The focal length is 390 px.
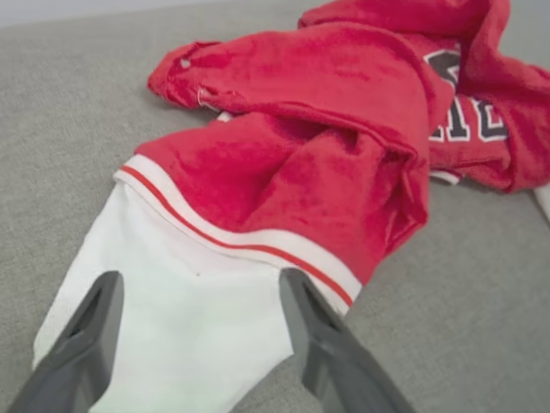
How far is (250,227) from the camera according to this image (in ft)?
0.641

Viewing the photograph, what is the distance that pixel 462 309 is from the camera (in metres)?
0.231

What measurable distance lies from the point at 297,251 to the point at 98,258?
0.308ft

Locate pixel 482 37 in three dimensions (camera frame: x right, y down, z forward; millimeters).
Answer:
(130, -106, 280)

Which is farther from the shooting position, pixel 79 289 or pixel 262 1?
pixel 262 1

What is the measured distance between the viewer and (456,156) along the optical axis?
0.868 feet

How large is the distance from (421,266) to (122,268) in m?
0.168

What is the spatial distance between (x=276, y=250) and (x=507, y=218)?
186mm

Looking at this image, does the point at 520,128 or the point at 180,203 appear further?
the point at 520,128

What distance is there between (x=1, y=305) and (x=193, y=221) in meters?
0.099

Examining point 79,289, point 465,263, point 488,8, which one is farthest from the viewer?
point 488,8

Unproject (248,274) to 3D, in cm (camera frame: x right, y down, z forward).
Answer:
(-1.2, 3.0, 17.2)

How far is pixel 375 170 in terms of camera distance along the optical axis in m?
0.207

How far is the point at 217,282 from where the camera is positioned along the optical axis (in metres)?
0.168

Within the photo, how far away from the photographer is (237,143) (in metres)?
0.212

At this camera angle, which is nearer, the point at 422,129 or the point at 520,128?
the point at 422,129

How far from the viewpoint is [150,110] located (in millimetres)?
262

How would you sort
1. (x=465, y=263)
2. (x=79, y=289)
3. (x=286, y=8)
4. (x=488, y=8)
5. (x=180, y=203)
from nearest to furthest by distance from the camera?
(x=79, y=289), (x=180, y=203), (x=465, y=263), (x=488, y=8), (x=286, y=8)

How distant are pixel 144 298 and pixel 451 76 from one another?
24.6 centimetres

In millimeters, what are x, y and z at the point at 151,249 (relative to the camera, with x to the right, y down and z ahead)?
(-58, 20, 176)

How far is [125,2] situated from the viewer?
0.526 m

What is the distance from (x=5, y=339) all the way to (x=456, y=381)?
22.0cm

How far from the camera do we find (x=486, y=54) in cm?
27.7
